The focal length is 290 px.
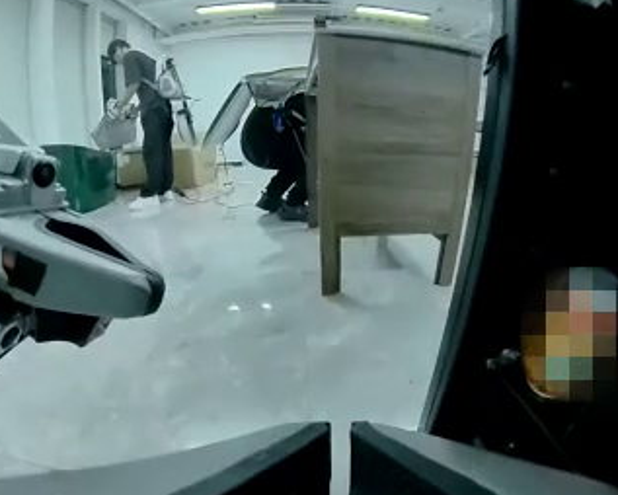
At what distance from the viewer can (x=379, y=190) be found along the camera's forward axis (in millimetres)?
840

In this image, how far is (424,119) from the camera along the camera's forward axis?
76.6 centimetres

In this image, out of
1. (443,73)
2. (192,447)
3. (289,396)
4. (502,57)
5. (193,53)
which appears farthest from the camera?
(193,53)

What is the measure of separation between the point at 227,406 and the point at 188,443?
0.360 ft

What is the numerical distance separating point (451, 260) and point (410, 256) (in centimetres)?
29.9

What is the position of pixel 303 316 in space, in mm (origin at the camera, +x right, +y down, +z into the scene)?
(-19, 204, 853)

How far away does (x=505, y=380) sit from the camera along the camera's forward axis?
0.254 m

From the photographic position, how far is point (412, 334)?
0.734 meters

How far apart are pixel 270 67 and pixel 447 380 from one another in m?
6.372

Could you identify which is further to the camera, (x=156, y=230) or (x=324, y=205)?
(x=156, y=230)

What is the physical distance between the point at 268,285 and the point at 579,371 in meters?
0.966

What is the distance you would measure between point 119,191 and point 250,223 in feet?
10.226

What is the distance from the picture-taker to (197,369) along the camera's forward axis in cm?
66.2

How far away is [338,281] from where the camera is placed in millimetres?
963

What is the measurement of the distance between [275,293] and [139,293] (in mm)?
859

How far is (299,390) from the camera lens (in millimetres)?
589

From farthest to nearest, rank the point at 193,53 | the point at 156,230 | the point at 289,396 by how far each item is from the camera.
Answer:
the point at 193,53 > the point at 156,230 > the point at 289,396

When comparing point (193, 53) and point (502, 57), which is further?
point (193, 53)

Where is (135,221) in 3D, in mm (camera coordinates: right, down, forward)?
(-1341, -218, 2150)

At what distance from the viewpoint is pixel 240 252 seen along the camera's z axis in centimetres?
138.6

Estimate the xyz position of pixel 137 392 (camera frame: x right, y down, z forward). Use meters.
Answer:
(-0.405, 0.324, 0.591)

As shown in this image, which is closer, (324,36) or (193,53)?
(324,36)

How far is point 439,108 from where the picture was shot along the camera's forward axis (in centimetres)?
75.3
